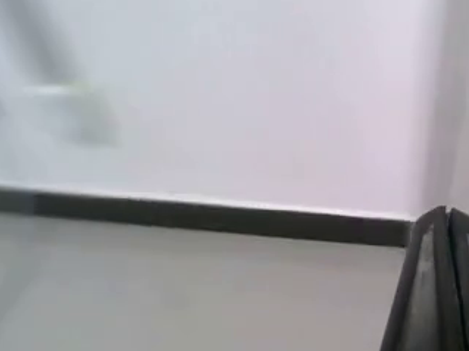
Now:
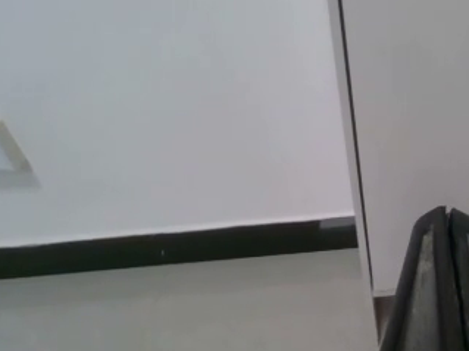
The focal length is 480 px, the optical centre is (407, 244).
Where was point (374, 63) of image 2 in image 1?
[468, 149]
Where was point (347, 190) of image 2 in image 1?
[405, 194]
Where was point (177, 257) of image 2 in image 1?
[235, 228]
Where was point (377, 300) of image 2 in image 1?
hidden
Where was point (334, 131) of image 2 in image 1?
[405, 143]
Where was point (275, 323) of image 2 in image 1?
[319, 313]
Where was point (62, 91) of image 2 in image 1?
[150, 67]
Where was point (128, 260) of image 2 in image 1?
[190, 223]
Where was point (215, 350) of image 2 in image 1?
[262, 329]
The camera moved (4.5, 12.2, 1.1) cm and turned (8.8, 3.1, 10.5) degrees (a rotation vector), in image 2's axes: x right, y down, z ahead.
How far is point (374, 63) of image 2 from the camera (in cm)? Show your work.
In image 1: (468, 149)
Lens distortion: small
With the camera's turn undone = (468, 149) rotated by (-8.8, -3.1, -10.5) degrees = (430, 217)
Disparity in y = 217 - 63 = 154 px
Pixels from centre = 217 - 244 = -27 px
Depth = (focal length × move down - pixels from centre × move ahead) / disparity = (480 × 12.2 - (-27) × 1.1) / 154 = (5856 - (-29.7)) / 154 = 5885.7 / 154 = 38.2 cm
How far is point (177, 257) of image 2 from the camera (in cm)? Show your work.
In image 1: (235, 228)
Lens distortion: small
With the camera's turn undone = (235, 228) rotated by (-8.8, -3.1, -10.5) degrees = (210, 337)
Disparity in y = 337 - 257 = 80 px
Pixels from centre = 337 - 244 = 93 px
Depth = (focal length × move down - pixels from centre × move ahead) / disparity = (480 × 12.2 - 93 × 1.1) / 80 = (5856 - 102.3) / 80 = 5753.7 / 80 = 71.9 cm
